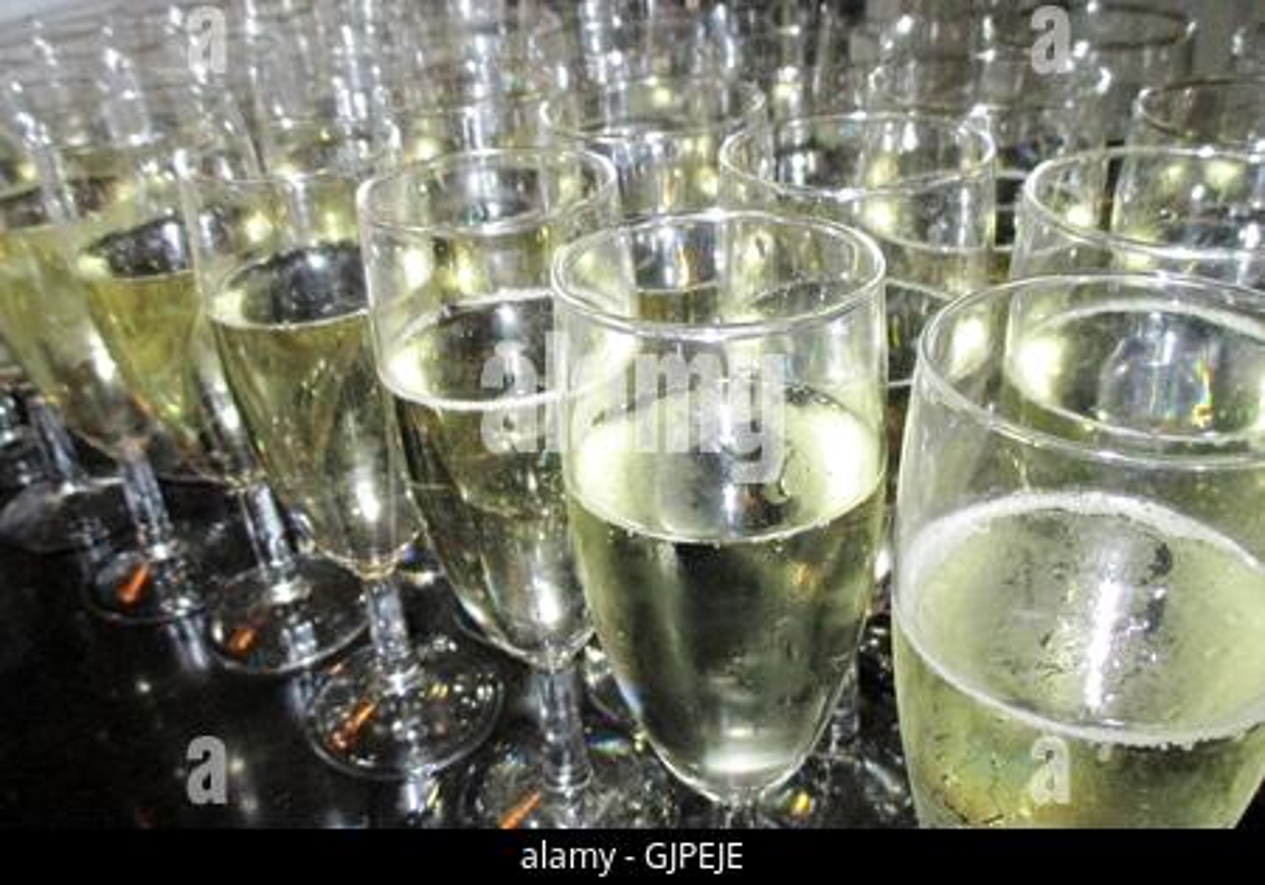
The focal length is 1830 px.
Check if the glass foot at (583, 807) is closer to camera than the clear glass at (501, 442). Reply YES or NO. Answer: NO
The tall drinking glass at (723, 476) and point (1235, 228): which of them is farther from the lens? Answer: point (1235, 228)
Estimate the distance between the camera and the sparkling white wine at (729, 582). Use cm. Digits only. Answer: 30.3
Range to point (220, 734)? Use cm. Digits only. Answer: 45.4
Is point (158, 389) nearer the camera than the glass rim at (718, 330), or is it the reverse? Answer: glass rim at (718, 330)
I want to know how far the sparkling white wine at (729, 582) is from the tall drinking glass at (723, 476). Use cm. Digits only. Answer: 2.2
